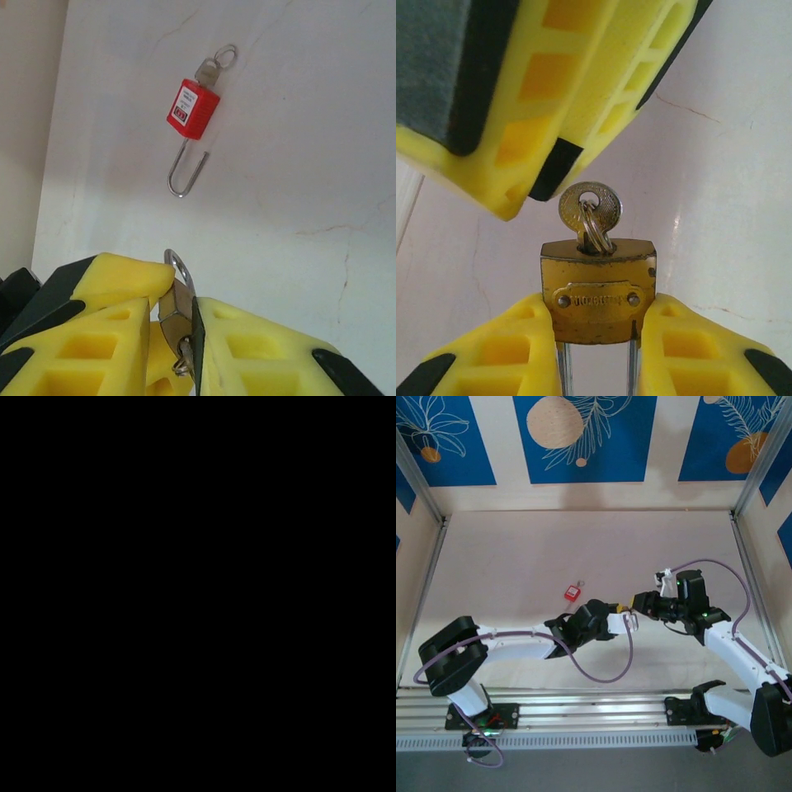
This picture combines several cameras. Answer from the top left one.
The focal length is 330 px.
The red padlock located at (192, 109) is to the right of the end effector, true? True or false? True.
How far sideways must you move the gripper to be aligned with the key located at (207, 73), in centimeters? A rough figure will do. 3 centimeters to the right.
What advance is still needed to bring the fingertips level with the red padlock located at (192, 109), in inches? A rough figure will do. About 9 inches.
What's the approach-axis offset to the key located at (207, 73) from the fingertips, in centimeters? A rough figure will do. About 24 centimeters.
